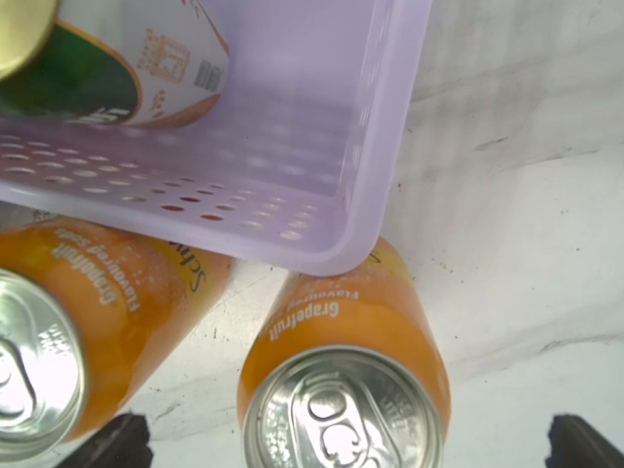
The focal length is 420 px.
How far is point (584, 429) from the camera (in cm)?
9.0
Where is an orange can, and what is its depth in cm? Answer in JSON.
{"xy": [346, 390], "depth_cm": 11.0}
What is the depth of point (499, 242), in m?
0.22
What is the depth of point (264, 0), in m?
0.20
